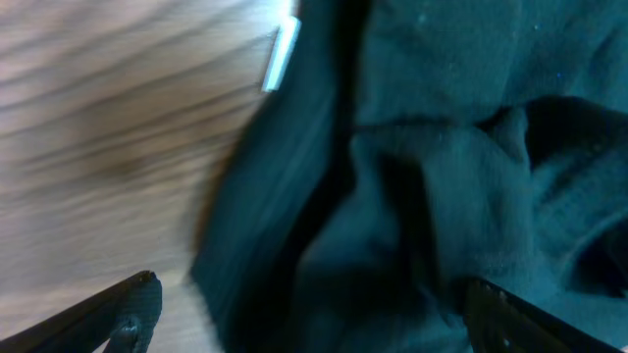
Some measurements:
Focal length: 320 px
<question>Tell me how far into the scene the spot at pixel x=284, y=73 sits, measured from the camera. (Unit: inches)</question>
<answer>4.6 in</answer>
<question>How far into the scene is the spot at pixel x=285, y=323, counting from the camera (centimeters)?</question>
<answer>13.3 cm</answer>
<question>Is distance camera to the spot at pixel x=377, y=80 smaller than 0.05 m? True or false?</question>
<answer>false</answer>
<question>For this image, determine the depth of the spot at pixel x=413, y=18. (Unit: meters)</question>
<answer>0.108 m</answer>
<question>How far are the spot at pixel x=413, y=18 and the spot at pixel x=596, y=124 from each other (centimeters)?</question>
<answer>7.7 cm</answer>
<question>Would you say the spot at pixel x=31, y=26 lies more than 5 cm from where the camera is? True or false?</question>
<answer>true</answer>
